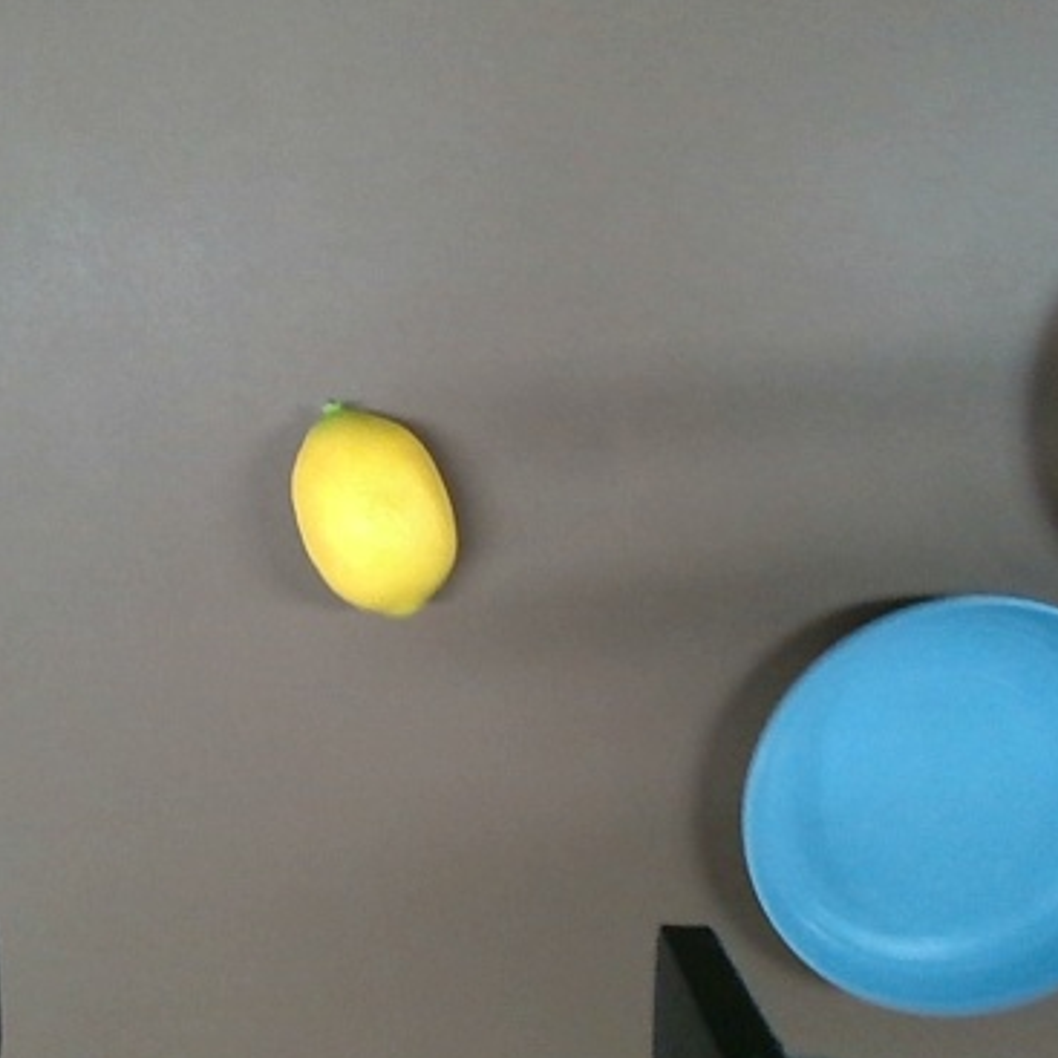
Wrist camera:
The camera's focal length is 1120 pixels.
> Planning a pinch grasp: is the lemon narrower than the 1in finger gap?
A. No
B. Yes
A
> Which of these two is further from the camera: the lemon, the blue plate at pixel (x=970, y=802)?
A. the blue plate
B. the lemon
A
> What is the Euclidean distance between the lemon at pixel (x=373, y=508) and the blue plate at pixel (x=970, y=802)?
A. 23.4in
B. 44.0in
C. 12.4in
C
